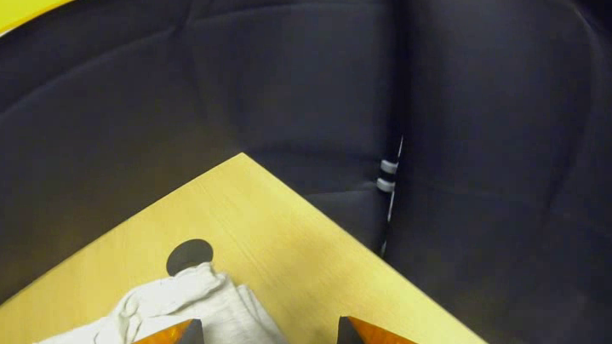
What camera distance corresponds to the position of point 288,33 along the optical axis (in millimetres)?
275

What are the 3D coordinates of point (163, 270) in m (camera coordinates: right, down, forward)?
(-0.136, 0.106, 0.222)

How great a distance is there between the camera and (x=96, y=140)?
0.711ft

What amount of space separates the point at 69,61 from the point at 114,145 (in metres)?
0.119

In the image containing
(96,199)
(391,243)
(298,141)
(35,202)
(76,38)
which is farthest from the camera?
(391,243)

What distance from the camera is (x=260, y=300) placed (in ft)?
0.618

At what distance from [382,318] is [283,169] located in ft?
0.930

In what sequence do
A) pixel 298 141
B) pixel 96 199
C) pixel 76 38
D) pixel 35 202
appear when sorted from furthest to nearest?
pixel 298 141
pixel 96 199
pixel 35 202
pixel 76 38

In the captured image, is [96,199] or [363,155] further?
[363,155]

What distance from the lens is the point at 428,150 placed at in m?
0.349

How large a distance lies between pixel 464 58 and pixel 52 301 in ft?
1.953

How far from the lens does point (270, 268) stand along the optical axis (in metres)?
0.213

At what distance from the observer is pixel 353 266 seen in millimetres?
205

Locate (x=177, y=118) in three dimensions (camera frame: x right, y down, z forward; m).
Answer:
(-0.138, -0.071, 0.273)

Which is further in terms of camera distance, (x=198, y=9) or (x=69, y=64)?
(x=198, y=9)

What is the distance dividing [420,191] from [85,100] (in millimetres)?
434

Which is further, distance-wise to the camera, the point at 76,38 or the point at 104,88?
the point at 104,88

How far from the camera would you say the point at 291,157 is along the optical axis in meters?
0.394

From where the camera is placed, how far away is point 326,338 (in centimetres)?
15.7

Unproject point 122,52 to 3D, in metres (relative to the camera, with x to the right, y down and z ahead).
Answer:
(-0.156, -0.132, 0.184)

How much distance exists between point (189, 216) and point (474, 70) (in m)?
0.383

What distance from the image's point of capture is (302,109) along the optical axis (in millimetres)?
348

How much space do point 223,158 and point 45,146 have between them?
0.756 ft
